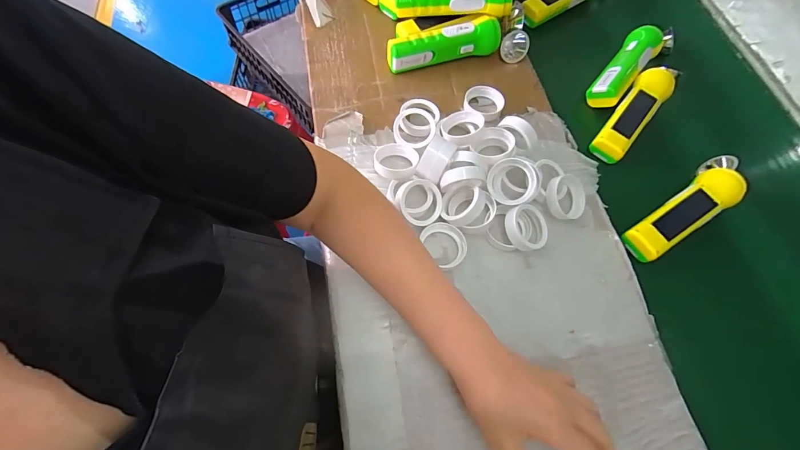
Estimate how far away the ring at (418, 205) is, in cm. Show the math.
Endpoints: (393, 202), (442, 202)
Actual size ≈ 5.6 cm
Size in the image = 442 - 393 = 49 px
Focal length ≈ 360 px
Distance = focal length * actual size / size in the image = 360 * 5.6 / 49 = 41.1 cm
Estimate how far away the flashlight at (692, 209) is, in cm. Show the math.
Endpoints: (623, 242), (739, 163)
Actual size ≈ 16.5 cm
Size in the image = sqrt((739 - 623)^2 + (242 - 163)^2) = 140 px
Distance = focal length * actual size / size in the image = 360 * 16.5 / 140 = 42.4 cm
